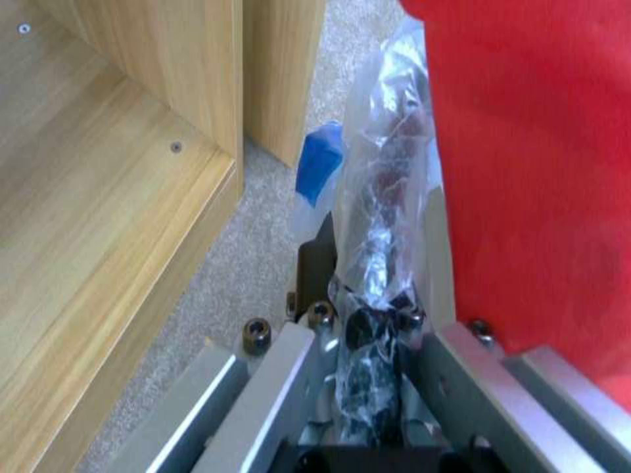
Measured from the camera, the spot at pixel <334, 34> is 0.776 metres away.
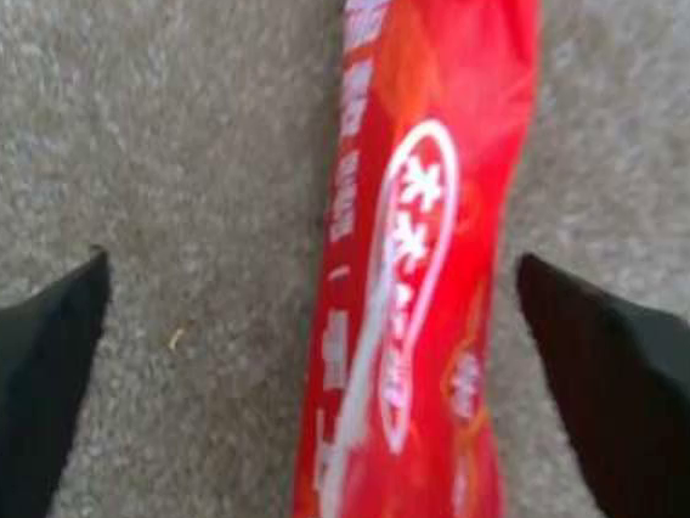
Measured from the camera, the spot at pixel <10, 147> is 0.159 metres away.
